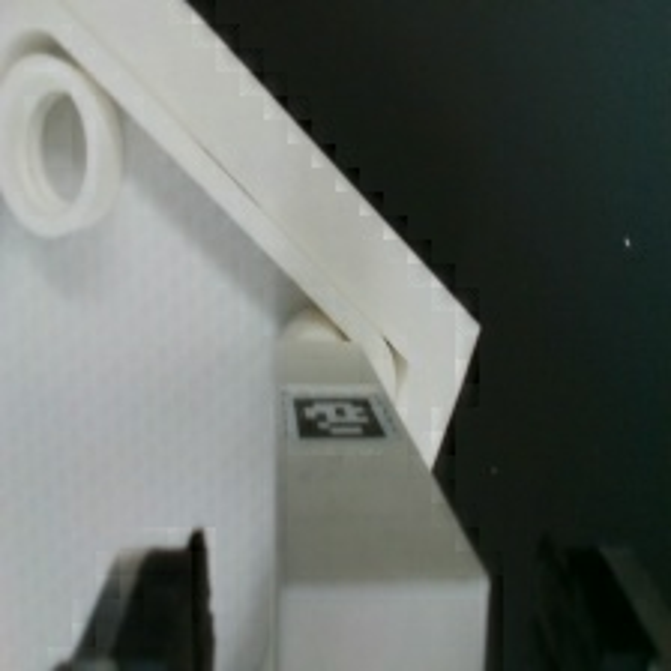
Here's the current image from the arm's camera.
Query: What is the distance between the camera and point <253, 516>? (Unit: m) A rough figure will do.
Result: Approximately 0.20 meters.
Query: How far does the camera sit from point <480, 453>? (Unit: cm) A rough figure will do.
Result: Approximately 21 centimeters.
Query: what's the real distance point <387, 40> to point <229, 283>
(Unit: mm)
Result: Approximately 85 millimeters.
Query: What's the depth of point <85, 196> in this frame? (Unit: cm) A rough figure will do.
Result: Approximately 16 centimeters.
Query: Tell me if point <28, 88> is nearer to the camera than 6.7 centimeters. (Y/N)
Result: N.
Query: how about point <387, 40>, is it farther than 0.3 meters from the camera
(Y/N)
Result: N.
